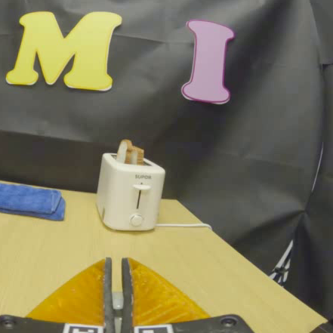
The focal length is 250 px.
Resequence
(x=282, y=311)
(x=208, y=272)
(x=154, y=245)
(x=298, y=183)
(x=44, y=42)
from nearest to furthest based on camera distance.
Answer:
(x=282, y=311), (x=208, y=272), (x=154, y=245), (x=44, y=42), (x=298, y=183)

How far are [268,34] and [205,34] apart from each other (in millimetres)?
234

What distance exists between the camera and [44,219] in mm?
512

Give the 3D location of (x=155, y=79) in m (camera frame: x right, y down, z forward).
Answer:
(-0.024, -0.292, 0.701)

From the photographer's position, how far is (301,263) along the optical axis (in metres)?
0.704

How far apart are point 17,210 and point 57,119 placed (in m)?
0.351

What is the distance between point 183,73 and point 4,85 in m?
0.573

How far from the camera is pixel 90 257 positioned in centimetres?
39.9

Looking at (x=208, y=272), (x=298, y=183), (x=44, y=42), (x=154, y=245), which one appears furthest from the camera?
(x=298, y=183)

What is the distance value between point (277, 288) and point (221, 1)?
0.917 meters

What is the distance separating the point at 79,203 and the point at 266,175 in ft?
1.926

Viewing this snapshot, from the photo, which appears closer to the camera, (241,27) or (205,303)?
(205,303)

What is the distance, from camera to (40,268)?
12.59 inches

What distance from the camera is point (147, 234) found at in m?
0.549

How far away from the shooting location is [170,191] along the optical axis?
822 millimetres

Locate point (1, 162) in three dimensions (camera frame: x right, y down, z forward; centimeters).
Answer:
(-53.8, -2.0, 69.0)

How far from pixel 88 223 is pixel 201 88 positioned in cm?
52.8

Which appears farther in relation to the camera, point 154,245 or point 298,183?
point 298,183

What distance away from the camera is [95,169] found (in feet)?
2.469

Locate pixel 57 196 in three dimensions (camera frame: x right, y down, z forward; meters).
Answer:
(-0.292, 0.093, 0.628)

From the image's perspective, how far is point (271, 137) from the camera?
748 millimetres

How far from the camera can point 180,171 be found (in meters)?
0.801

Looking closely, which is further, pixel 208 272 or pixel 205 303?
pixel 208 272
